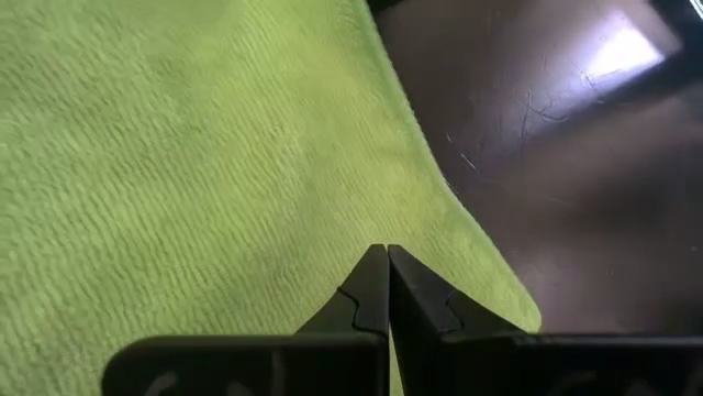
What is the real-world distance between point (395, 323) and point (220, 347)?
0.06 m

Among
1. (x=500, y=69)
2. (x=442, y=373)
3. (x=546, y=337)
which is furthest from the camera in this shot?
(x=500, y=69)

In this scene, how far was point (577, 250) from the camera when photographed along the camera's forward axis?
7.73 inches

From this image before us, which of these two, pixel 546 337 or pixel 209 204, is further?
pixel 209 204

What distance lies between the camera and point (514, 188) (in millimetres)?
181

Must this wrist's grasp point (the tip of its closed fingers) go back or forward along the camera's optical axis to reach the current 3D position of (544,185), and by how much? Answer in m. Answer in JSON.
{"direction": "forward", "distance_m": 0.084}

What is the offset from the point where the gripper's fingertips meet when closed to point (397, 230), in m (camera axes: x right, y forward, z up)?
(0.004, 0.006, 0.010)

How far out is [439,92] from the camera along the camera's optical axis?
6.63 inches

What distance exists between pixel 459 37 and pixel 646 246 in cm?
18.7

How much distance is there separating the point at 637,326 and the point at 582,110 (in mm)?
136

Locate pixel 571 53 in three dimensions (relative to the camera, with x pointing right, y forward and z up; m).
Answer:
(0.144, 0.234, 0.098)

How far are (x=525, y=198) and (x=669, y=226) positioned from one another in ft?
0.51

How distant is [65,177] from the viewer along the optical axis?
0.08 meters

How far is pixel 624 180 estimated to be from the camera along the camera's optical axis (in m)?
0.24

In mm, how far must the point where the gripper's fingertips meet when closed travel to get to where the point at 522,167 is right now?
116

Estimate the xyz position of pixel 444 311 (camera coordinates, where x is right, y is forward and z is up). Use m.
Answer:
(0.017, 0.066, -0.020)

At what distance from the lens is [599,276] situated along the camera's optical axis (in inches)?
7.91

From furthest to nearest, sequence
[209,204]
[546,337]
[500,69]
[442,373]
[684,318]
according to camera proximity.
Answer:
1. [684,318]
2. [500,69]
3. [209,204]
4. [442,373]
5. [546,337]

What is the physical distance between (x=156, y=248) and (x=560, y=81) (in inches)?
9.44

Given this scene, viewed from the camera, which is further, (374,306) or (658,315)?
(658,315)

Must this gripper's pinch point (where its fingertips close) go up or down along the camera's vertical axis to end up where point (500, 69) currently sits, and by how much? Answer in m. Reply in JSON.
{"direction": "up", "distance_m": 0.091}

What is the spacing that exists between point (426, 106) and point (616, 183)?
6.23 inches

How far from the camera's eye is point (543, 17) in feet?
0.74

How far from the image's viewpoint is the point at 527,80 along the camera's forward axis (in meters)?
0.20

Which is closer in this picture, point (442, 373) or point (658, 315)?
point (442, 373)

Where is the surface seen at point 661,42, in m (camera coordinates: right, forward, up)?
(0.272, 0.311, 0.141)

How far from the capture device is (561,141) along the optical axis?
210 mm
